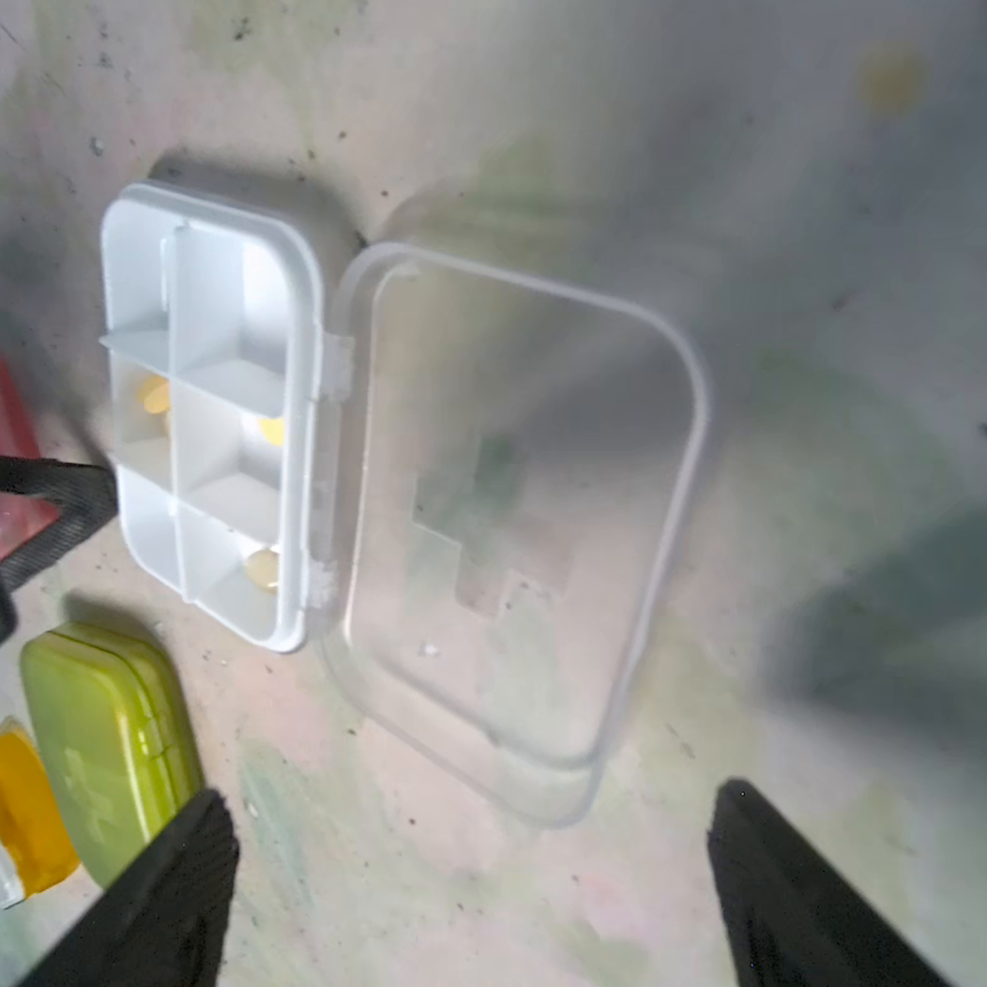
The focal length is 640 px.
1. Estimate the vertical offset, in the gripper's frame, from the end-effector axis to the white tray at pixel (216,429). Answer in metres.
0.021 m up
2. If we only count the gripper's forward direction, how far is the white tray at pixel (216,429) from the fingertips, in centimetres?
around 7.8 cm
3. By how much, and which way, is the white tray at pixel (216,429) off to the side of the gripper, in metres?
0.059 m left
